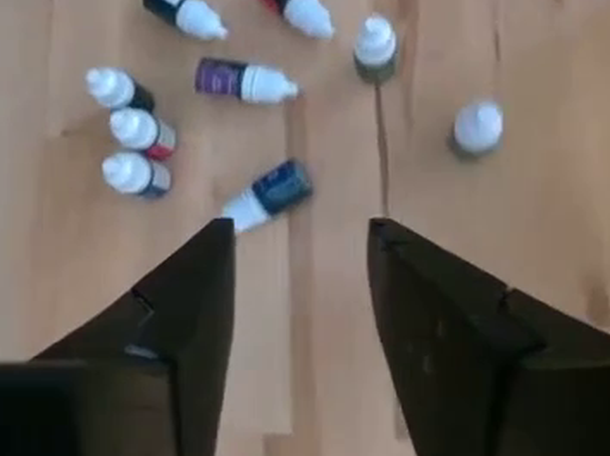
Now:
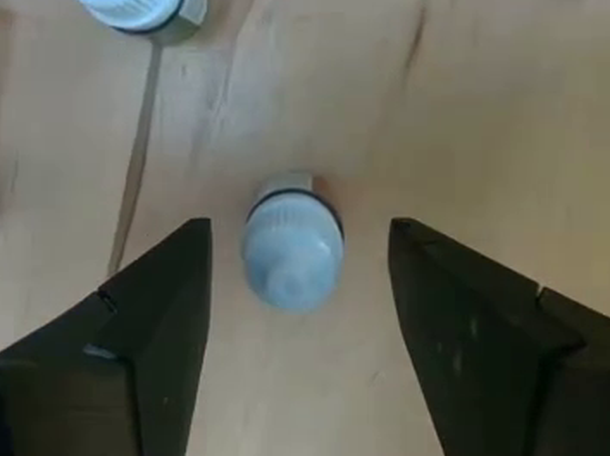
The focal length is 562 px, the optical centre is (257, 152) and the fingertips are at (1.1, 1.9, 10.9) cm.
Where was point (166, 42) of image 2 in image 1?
[382, 81]
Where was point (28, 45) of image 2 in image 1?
[313, 105]
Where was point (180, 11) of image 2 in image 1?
[393, 59]
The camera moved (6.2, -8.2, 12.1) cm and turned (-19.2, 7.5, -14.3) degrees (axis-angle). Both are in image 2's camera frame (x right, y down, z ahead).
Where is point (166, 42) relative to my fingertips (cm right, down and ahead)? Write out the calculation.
Match in image 1: (382, 81)
Lens distortion: small
Without the rotation = (382, 81) rotated by (19.2, -7.5, 14.3) degrees = (354, -93)
Shift in x = 354 - 166 = 188 px
Pixels from centre = 354 - 257 = 97 px
Depth = (focal length * move right - pixels from centre * move ahead) / shift = (562 * 6.2 - 97 * 12.1) / 188 = (3484.4 - 1173.7) / 188 = 2310.7 / 188 = 12.3 cm
Right of the camera = (x - centre x) * depth / focal length = (166 - 257) * 12.3 / 562 = -2.0 cm
Down from the camera = (y - centre y) * depth / focal length = (42 - 152) * 12.3 / 562 = -2.4 cm
From the fingertips = (right, down, depth) - fingertips = (-2.0, -2.4, 12.3) - (1.1, 1.9, 10.9) = (-3.1, -4.3, 1.4) cm
Between the fingers? no
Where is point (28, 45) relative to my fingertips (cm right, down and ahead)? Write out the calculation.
Match in image 1: (313, 105)
Lens distortion: small
Without the rotation = (313, 105) rotated by (19.2, -7.5, 14.3) degrees = (276, -87)
Shift in x = 276 - 28 = 248 px
Pixels from centre = 276 - 257 = 19 px
Depth = (focal length * move right - pixels from centre * move ahead) / shift = (562 * 6.2 - 19 * 12.1) / 248 = (3484.4 - 229.9) / 248 = 3254.5 / 248 = 13.1 cm
Right of the camera = (x - centre x) * depth / focal length = (28 - 257) * 13.1 / 562 = -5.3 cm
Down from the camera = (y - centre y) * depth / focal length = (45 - 152) * 13.1 / 562 = -2.5 cm
From the fingertips = (right, down, depth) - fingertips = (-5.3, -2.5, 13.1) - (1.1, 1.9, 10.9) = (-6.4, -4.4, 2.2) cm
Between the fingers? no
